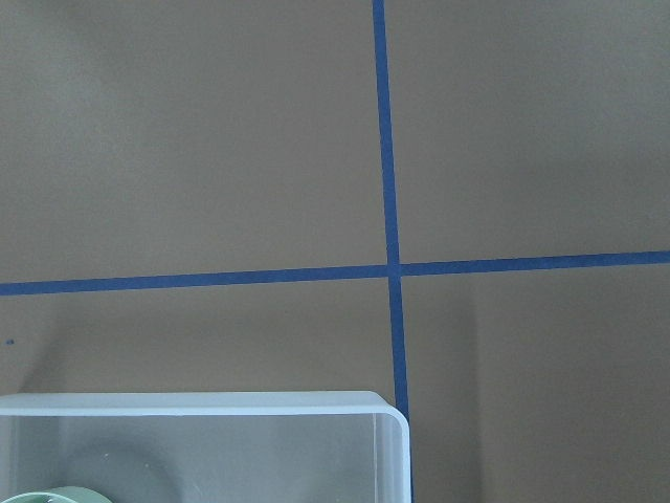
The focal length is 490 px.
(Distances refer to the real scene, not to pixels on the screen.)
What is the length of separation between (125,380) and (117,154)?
189 millimetres

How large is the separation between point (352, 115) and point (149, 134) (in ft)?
0.568

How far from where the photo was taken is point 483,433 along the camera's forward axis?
0.378m

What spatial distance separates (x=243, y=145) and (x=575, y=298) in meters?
0.297

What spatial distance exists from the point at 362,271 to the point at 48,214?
26.9 cm

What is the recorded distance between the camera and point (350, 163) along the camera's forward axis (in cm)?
40.4

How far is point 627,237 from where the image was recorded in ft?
1.274

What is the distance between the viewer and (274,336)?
393 mm

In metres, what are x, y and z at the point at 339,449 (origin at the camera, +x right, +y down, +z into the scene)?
(0.003, 0.152, 0.380)

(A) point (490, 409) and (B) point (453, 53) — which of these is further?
(B) point (453, 53)

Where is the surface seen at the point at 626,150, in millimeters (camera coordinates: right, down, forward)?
(237, -85, 395)

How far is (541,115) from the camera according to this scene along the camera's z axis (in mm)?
401

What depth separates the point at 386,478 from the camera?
1.225 feet

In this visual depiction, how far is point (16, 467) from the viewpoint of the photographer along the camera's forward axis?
389 mm

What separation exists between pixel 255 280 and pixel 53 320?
0.171m

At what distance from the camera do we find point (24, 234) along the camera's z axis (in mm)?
410

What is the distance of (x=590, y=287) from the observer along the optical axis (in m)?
0.386

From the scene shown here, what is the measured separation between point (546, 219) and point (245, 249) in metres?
0.246

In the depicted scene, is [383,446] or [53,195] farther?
[53,195]

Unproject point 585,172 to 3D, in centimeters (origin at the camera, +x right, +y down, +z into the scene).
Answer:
(20.3, -6.7, 39.5)
